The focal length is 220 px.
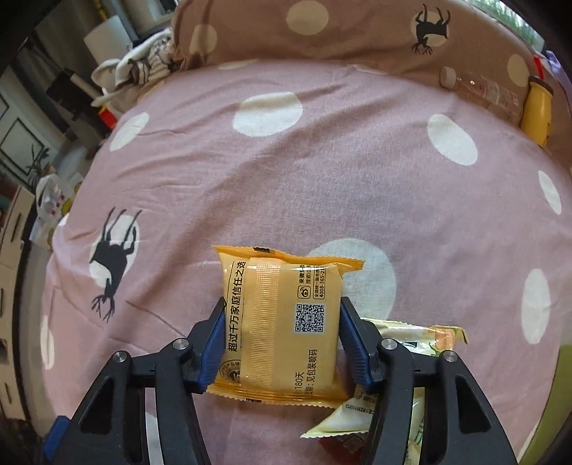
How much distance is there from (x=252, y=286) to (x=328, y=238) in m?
0.06

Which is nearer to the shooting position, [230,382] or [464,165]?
[230,382]

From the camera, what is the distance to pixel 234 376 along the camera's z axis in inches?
3.71

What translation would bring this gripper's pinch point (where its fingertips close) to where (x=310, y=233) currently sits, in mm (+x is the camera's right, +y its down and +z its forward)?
(16, -44, 11)

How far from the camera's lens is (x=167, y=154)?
0.599ft

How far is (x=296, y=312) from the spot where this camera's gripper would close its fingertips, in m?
0.03

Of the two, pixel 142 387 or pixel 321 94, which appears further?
pixel 321 94

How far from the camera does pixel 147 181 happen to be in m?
0.17

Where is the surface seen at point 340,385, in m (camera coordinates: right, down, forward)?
(0.028, 0.069, 0.091)

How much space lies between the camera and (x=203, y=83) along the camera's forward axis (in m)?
0.23

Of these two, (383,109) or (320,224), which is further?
(383,109)

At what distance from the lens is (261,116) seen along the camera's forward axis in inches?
7.22

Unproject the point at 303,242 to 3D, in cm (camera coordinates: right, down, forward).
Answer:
(1.2, -0.1, 13.9)

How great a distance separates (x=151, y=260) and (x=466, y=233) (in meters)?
0.24

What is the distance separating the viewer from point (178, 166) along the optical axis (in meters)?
0.17

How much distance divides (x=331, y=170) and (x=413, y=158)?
75 mm

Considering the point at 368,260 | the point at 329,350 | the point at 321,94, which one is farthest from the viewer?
the point at 321,94

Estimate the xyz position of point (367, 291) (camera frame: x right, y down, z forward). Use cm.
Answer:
(5.0, 2.8, 12.4)

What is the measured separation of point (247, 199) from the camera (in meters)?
0.15

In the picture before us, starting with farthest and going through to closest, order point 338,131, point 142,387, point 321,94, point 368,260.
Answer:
point 321,94 → point 338,131 → point 368,260 → point 142,387

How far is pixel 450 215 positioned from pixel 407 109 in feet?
0.41

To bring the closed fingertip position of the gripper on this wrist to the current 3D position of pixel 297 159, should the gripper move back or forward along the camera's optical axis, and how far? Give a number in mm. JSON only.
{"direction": "forward", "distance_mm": 31}

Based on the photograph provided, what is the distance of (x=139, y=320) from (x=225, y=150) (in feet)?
0.50

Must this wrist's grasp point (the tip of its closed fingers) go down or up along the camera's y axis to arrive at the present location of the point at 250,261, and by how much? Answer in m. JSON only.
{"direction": "up", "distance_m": 0.028}

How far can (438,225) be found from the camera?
131mm

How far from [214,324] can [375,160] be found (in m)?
0.16

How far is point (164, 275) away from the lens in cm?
13.9
